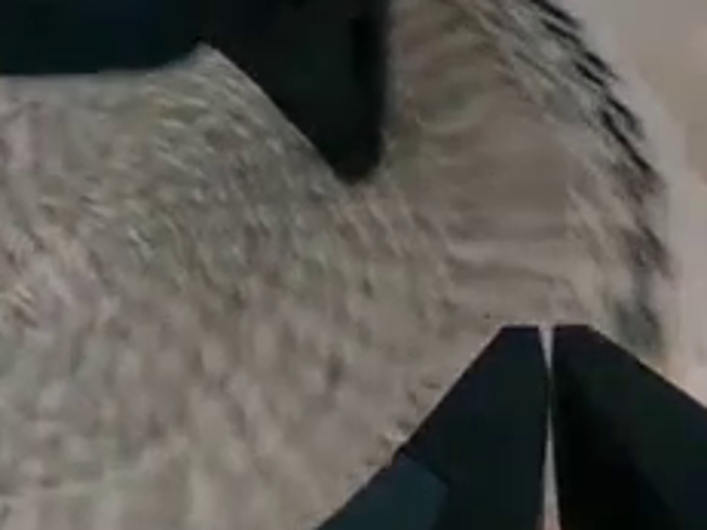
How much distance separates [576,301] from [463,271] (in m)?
0.036

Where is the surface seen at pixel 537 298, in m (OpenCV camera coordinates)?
(0.054, 0.009, 0.287)

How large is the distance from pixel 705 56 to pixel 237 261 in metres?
0.172

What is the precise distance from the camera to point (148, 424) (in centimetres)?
30.6

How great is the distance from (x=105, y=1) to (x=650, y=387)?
7.18 inches

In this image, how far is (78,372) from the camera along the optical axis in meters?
0.320

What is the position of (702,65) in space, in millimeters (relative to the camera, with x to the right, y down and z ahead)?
(119, -68, 325)

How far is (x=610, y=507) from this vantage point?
0.260ft

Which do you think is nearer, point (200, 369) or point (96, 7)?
point (96, 7)

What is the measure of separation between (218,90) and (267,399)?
12.0 centimetres

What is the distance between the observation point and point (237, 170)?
341 mm

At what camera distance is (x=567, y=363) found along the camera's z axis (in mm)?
94

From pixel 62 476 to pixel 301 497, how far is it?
7.4 centimetres

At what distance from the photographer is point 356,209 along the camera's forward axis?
1.047 feet

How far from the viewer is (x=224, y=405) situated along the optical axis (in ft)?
0.990

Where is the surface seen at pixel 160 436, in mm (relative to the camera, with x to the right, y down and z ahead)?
(-55, 50, 303)

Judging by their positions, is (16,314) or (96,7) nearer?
(96,7)

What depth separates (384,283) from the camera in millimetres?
304

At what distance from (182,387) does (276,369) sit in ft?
0.099

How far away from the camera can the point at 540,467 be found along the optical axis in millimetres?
73
